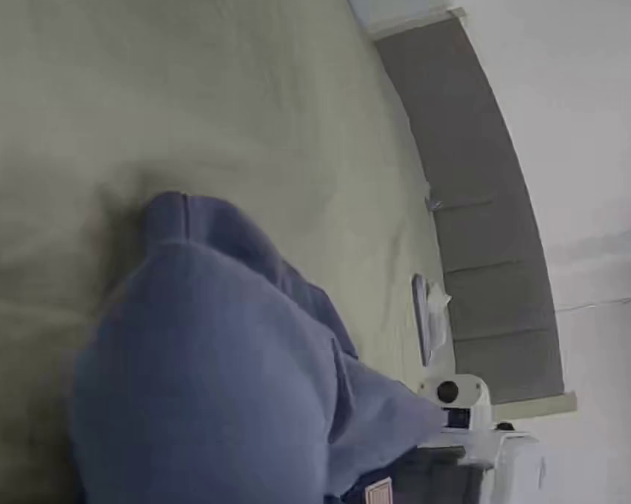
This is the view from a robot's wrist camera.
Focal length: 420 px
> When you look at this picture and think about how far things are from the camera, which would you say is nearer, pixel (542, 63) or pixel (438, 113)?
Pixel (438, 113).
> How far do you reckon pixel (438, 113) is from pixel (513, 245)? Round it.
41 centimetres.
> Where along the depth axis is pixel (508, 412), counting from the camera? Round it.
91 centimetres.
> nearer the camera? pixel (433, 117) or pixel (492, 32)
Pixel (433, 117).
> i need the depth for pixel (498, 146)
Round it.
107 centimetres.
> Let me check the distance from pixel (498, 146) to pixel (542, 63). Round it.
86 centimetres.
